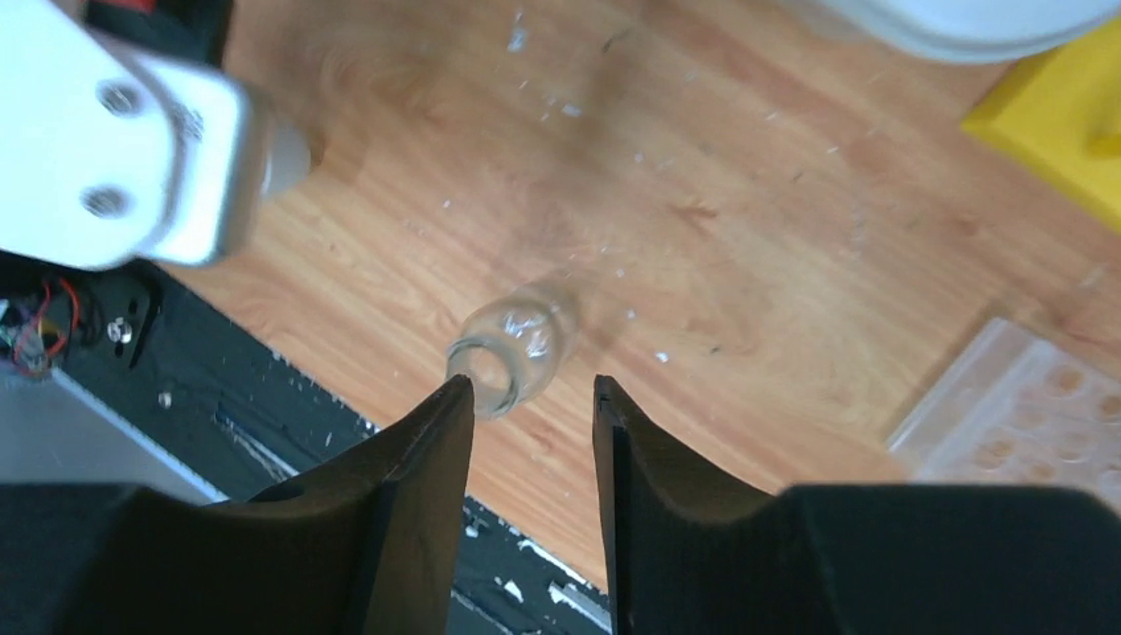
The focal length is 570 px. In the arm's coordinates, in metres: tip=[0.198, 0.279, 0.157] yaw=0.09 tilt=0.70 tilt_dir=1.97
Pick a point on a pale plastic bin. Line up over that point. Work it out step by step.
Pale plastic bin: at (959, 32)
Going straight down, the gripper lands at: (615, 297)
Error right in the picture ~ 0.084 m
Error up in the picture ~ 0.079 m
Picture right, in the arm's axes = (cos(yaw), sin(yaw)) = (cos(0.09), sin(0.09)) = (0.996, 0.090)
Picture up, in the arm's axes = (-sin(yaw), cos(yaw)) = (-0.090, 0.996)
Move = error right * picture right + error up * picture up = 0.084 * (0.996, 0.090) + 0.079 * (-0.090, 0.996) = (0.077, 0.086) m
New position = tip + move = (0.198, 0.279) + (0.077, 0.086) = (0.275, 0.365) m
Length of the move = sqrt(0.077**2 + 0.086**2) = 0.115 m
Lined up before moving (within 0.02 m)? 0.115 >= 0.02, so no
